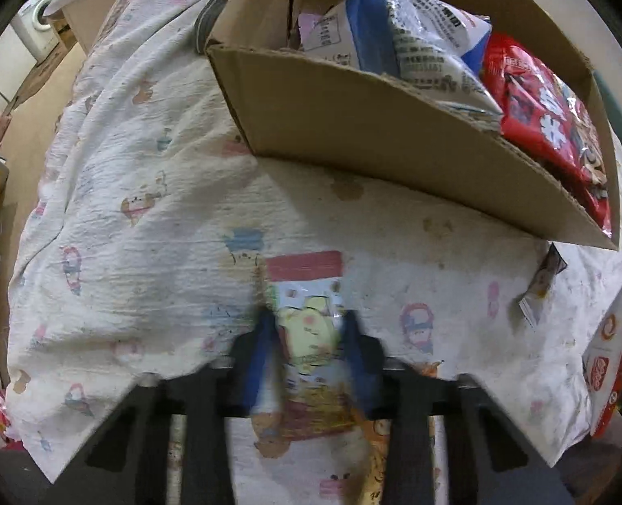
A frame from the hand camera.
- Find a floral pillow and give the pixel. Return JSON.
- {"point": null}
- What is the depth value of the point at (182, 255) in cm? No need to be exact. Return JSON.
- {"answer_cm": 11}
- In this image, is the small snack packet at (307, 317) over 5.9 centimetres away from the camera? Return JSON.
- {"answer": true}
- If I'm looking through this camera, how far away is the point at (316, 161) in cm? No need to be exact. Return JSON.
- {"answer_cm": 12}
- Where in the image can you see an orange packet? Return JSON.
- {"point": [376, 460]}
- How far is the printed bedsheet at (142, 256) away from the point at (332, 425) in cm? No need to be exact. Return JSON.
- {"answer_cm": 13}
